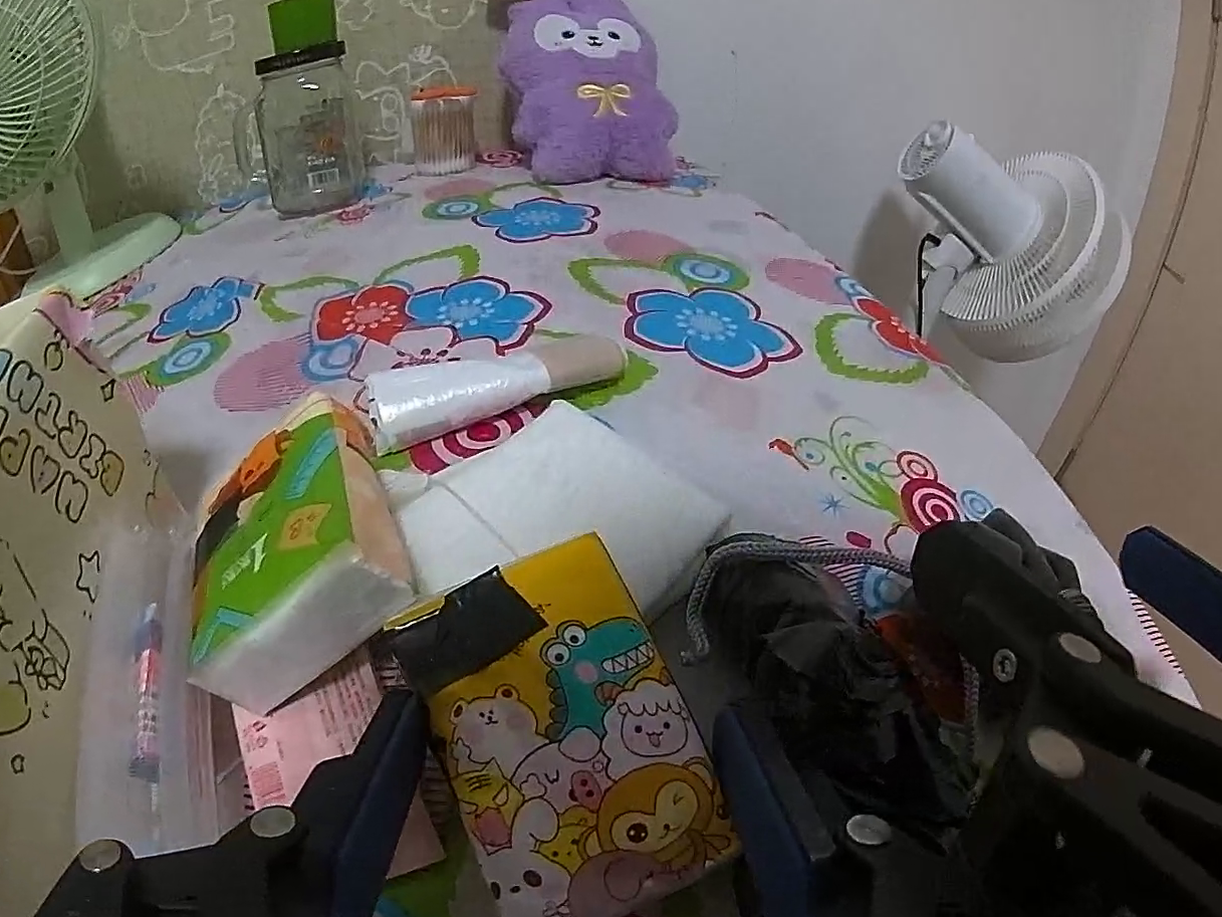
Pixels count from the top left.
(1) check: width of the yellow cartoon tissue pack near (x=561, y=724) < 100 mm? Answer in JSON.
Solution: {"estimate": true}
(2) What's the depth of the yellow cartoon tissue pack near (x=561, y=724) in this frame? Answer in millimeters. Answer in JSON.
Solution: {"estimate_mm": 111}
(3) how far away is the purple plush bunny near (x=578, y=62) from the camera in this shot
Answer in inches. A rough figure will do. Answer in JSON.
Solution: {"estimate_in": 15}
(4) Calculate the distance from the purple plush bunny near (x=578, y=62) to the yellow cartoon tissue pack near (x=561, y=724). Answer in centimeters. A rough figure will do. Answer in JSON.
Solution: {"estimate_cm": 50}
